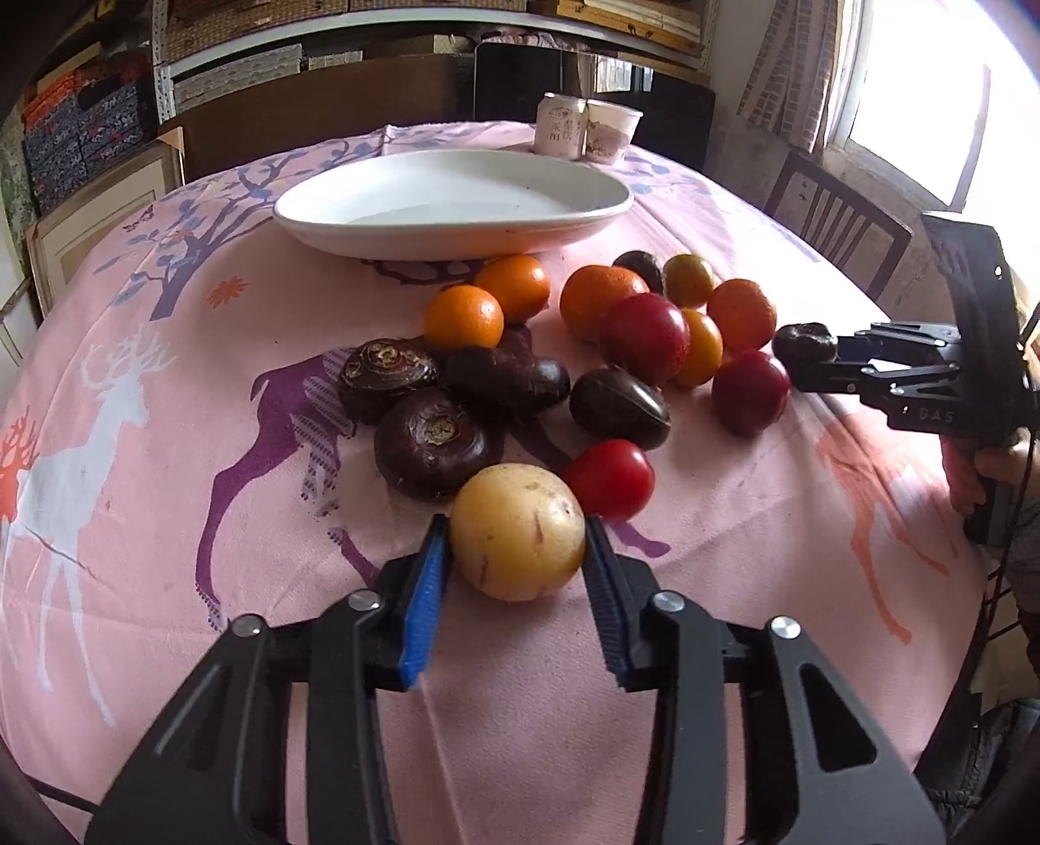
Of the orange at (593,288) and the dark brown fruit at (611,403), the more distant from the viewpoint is the orange.
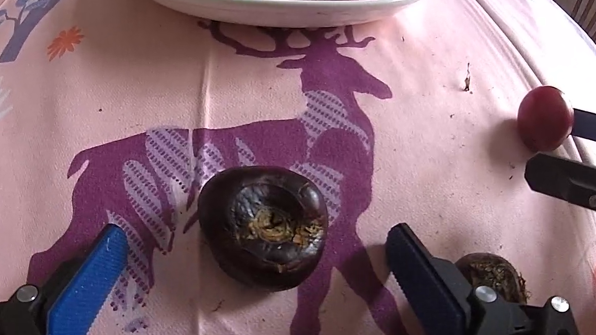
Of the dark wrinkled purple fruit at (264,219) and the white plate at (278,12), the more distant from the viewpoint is the white plate.
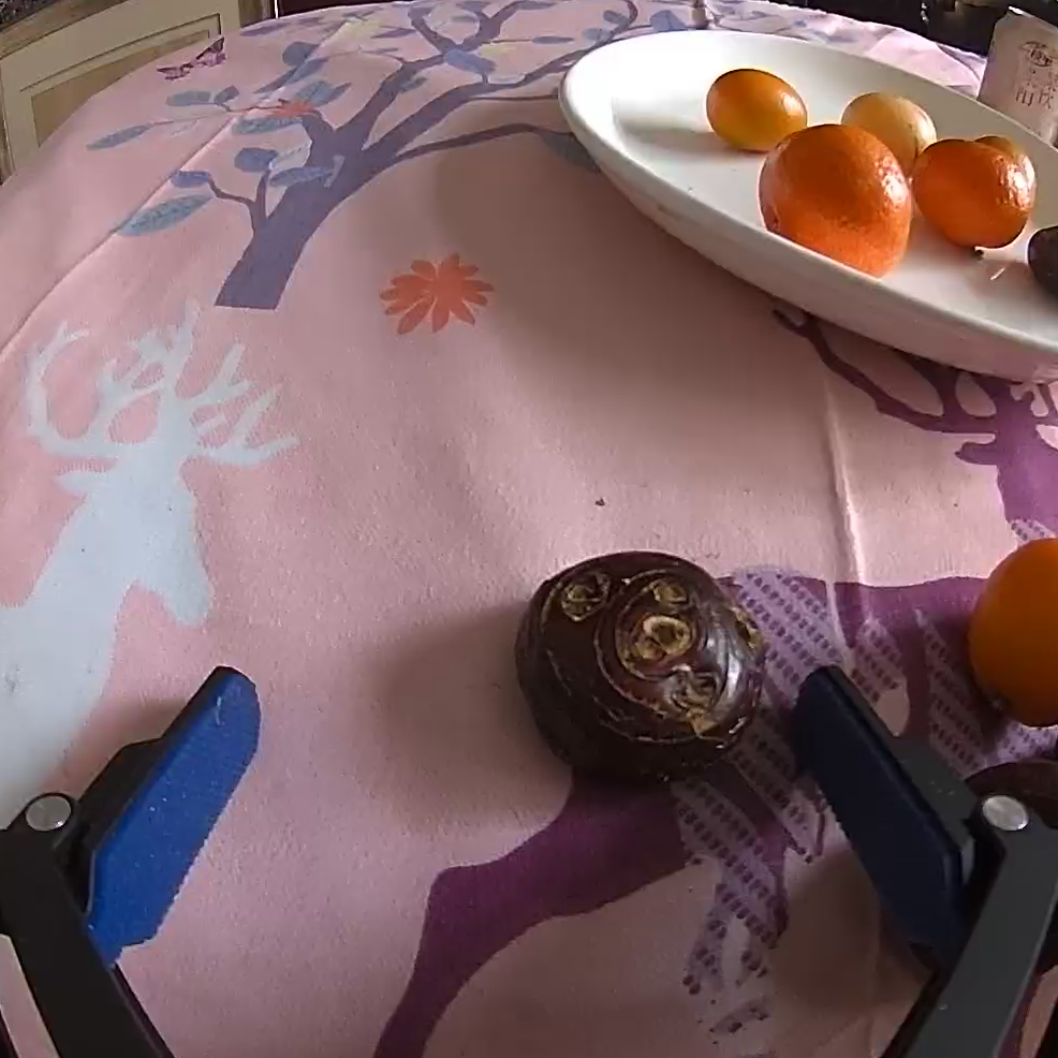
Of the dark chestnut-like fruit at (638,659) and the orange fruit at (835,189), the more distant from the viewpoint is the orange fruit.
